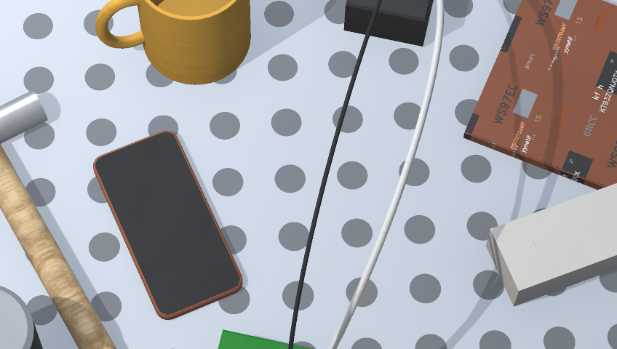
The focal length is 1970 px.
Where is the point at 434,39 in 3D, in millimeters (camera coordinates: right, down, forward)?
(103, -111, 1622)

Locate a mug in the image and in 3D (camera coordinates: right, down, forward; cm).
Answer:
(185, 37), at (-9.5, -10.6, 152.6)

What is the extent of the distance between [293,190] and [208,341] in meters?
0.143

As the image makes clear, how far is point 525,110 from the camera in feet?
5.200

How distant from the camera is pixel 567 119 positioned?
1.582 metres

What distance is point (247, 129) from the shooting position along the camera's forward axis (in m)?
1.587

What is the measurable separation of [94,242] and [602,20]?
45.3 cm

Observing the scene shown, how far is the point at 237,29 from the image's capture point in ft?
5.087

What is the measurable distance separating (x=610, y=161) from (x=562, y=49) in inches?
4.15

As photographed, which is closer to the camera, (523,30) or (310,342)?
(310,342)

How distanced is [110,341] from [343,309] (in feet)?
0.594

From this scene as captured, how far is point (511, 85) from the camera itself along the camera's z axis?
1594 mm

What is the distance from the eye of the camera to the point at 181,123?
1.588 metres

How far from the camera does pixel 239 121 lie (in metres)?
1.589

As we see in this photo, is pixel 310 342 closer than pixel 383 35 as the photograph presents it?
Yes

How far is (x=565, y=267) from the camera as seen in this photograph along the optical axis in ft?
4.937

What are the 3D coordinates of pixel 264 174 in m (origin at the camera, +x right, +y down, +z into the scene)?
(-0.035, 0.000, 1.571)
